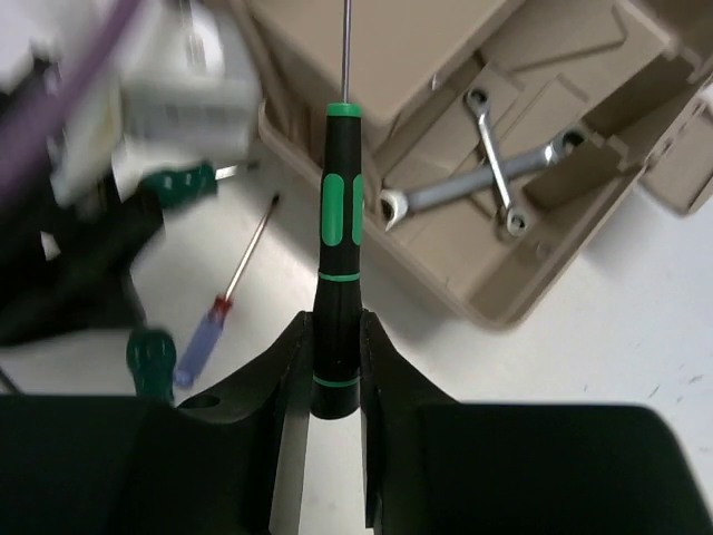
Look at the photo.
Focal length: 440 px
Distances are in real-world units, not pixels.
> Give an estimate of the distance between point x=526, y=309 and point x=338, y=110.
~0.193 m
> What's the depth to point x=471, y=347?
~0.368 m
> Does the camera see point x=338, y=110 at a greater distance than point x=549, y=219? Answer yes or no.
no
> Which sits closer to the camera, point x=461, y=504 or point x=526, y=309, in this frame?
point x=461, y=504
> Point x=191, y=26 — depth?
~0.127 m
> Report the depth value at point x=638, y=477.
~0.031 m
